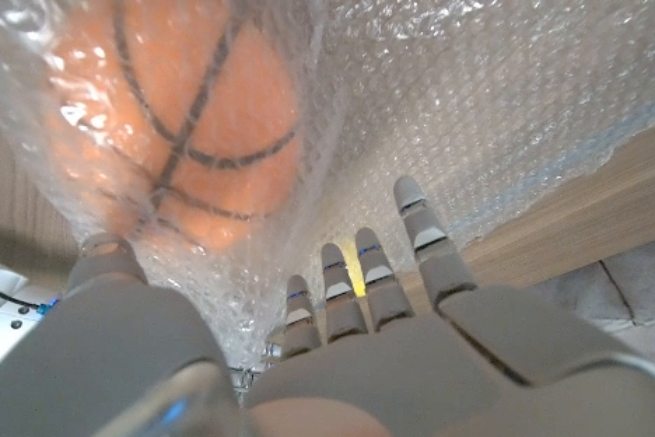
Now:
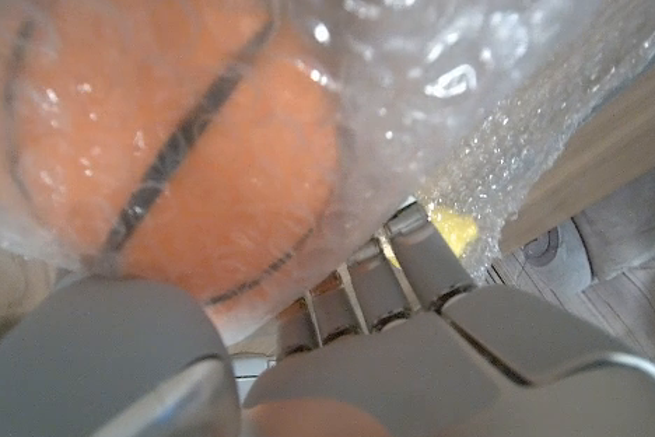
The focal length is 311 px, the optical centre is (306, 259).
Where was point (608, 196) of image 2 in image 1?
[540, 283]
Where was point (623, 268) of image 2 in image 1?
hidden
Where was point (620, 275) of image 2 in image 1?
hidden
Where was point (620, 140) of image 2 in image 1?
[539, 232]
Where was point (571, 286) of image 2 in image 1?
hidden
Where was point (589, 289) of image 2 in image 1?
hidden
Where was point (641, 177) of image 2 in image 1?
[568, 274]
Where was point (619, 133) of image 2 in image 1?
[536, 225]
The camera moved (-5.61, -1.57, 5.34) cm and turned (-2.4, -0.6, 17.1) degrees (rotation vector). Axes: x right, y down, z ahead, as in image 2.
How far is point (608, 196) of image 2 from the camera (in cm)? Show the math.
In image 1: (540, 283)
Lens distortion: small
With the camera's turn undone = (540, 283) rotated by (2.4, 0.6, -17.1) degrees = (540, 199)
Shift in x = 540 - 608 = -68 px
Pixels from centre = 540 - 306 = 234 px
Depth = (focal length * move right - pixels from centre * move ahead) / shift = (311 * (-5.61) - 234 * 5.34) / (-68) = (-1744.71 - 1249.56) / (-68) = -2994.27 / (-68) = 44.0 cm
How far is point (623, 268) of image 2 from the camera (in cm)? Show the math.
In image 1: hidden, so can't triangulate
Estimated depth: about 43.4 cm
